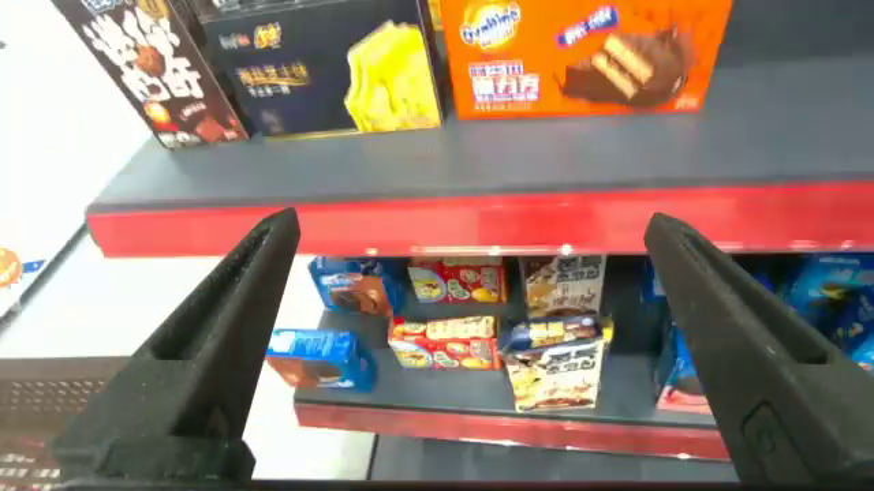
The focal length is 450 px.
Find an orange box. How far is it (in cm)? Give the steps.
Position in the image: (581, 55)
Edges: (448, 60), (716, 60)
Span in pixels = 716 - 448 = 268 px
True span ≈ 17.2 cm
Depth = focal length * true span / span in pixels = 450 * 17.2 / 268 = 28.9 cm
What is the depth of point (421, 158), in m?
0.319
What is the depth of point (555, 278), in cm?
60.1
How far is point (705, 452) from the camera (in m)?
0.572
